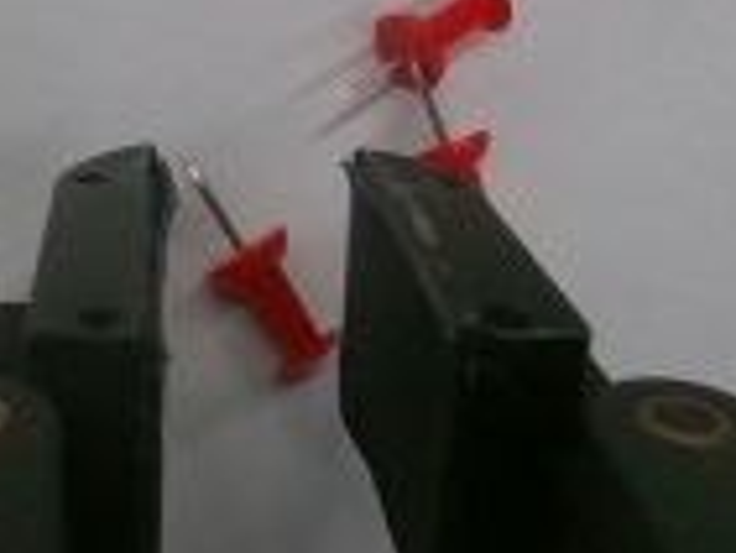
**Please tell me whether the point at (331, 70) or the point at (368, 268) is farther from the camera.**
the point at (331, 70)

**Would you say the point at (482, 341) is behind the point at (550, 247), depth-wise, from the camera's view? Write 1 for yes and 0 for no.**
0

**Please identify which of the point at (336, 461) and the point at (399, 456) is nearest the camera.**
the point at (399, 456)

